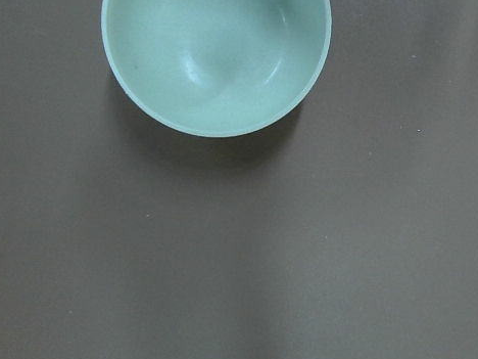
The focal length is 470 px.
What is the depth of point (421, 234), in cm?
33.9
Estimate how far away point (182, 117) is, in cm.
29.3
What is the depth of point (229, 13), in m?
0.33
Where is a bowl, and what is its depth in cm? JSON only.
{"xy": [217, 16], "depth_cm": 32.9}
